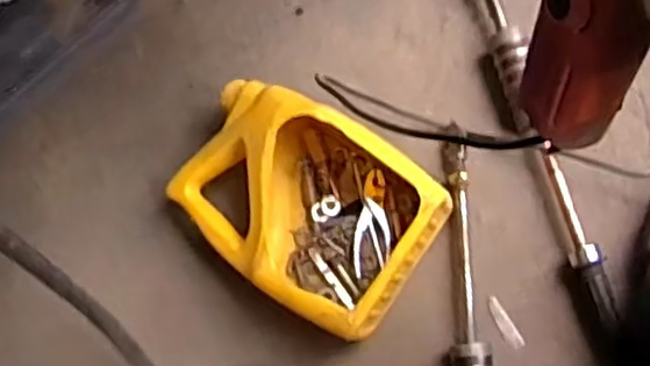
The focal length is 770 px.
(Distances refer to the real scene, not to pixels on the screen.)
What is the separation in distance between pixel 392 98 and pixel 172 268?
0.347 m

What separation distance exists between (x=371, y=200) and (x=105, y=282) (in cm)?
35.9

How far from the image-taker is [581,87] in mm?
382

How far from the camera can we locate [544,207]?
0.870 meters

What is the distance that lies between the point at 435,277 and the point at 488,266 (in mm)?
64

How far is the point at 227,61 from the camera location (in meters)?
1.010

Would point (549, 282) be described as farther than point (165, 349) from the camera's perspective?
No

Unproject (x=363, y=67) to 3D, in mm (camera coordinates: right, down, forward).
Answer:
(50, -139, 970)

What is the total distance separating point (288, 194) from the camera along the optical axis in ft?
3.092

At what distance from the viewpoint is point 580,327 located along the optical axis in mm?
846

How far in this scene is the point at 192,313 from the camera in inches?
38.43

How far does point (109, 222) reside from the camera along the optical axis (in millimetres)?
1011

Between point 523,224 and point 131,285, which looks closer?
point 523,224

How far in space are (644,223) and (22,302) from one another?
2.556 feet

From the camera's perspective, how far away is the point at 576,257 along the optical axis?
0.837 metres

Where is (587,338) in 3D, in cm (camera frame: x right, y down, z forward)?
(29.7, 17.6, 83.6)

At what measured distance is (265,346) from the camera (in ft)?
3.097

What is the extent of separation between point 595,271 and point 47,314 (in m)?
0.696

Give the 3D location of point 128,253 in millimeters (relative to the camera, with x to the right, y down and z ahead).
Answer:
(-243, 91, 1003)

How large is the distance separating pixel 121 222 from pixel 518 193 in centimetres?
49.4
